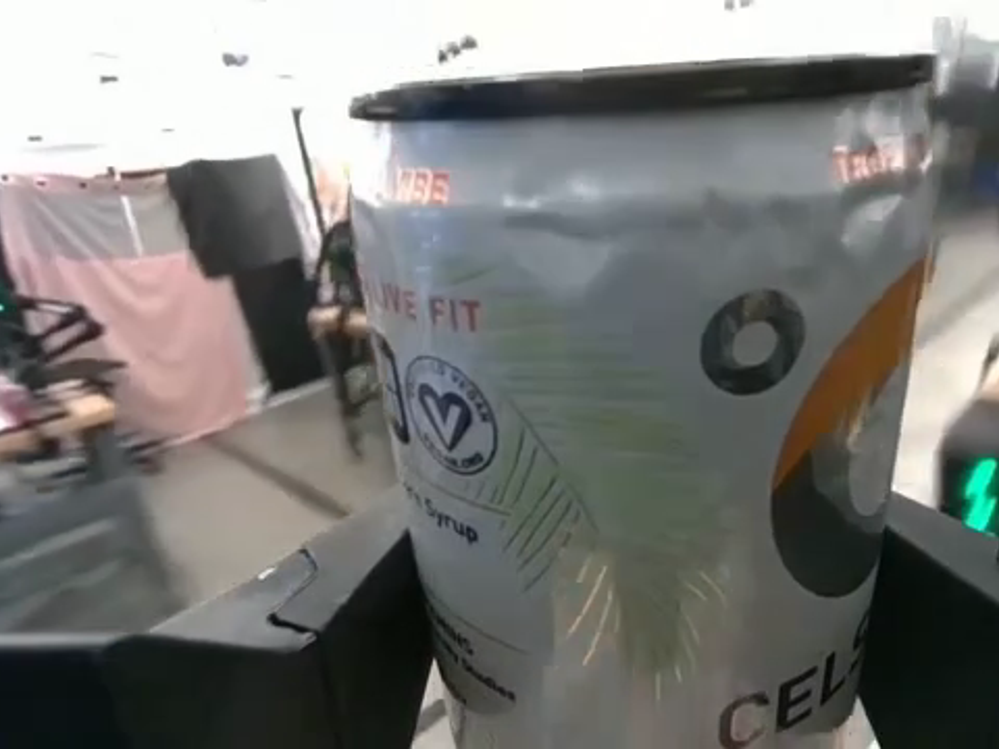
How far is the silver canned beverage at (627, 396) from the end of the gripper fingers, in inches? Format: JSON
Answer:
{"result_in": 2.1}
